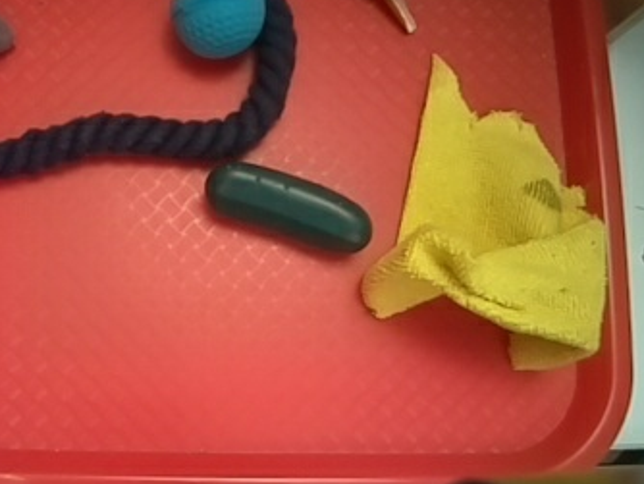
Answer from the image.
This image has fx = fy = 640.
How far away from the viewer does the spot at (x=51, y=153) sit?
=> 26.2 centimetres
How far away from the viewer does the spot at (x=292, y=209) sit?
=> 27.6 centimetres
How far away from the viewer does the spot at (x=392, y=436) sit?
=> 28.3 centimetres
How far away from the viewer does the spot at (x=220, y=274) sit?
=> 27.9 centimetres
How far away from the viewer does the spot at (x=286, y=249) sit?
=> 28.7 centimetres
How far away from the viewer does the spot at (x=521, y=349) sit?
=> 29.9 centimetres
